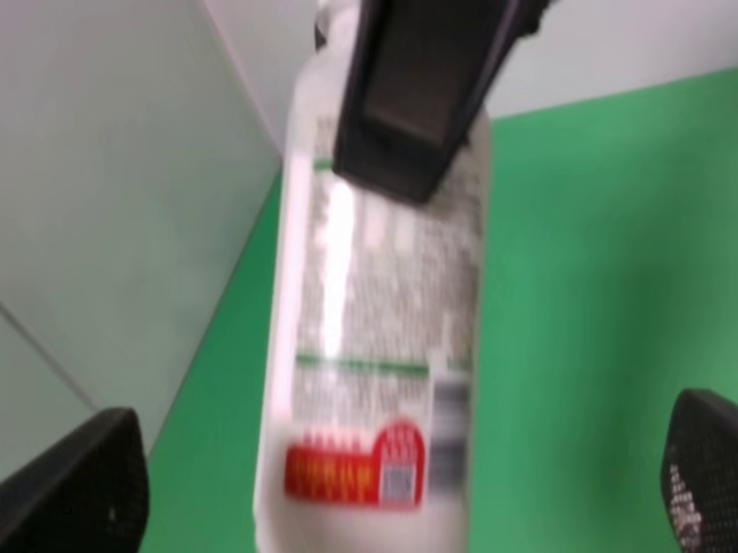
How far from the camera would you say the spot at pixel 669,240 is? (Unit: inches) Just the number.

18.1

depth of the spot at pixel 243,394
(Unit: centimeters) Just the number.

53.6

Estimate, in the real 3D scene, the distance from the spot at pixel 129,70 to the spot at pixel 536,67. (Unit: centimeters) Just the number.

34.4

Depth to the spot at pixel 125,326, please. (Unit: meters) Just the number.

0.545

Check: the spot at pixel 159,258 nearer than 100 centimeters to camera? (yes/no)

Yes.

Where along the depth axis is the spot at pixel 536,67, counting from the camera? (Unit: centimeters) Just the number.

61.3

